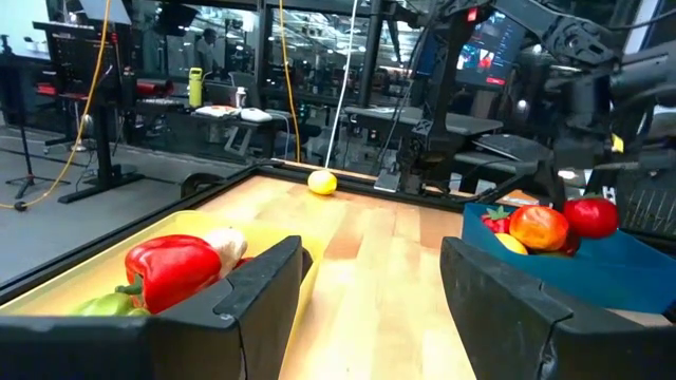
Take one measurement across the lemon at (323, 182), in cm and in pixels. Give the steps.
True size ≈ 6.3 cm
Edge pixels: (307, 182), (337, 182)
Apparent size = 337 - 307 = 30 px
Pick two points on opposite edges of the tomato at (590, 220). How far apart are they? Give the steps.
True size ≈ 5.8 cm
Edge pixels: (590, 197), (590, 238)
Apparent size = 238 - 197 = 41 px
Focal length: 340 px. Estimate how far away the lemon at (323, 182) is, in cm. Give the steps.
Distance from the camera = focal length * true size / apparent size = 340 * 6.3 / 30 = 71.4 cm
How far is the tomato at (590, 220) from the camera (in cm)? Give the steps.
Distance from the camera = focal length * true size / apparent size = 340 * 5.8 / 41 = 48.1 cm
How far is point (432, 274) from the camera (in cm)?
47.8
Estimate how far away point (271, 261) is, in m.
0.086
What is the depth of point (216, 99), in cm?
226.8
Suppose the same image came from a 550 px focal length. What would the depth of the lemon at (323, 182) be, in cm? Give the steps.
Distance from the camera = focal length * true size / apparent size = 550 * 6.3 / 30 = 115.5 cm
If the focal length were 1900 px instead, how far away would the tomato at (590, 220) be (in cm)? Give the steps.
Distance from the camera = focal length * true size / apparent size = 1900 * 5.8 / 41 = 268.8 cm
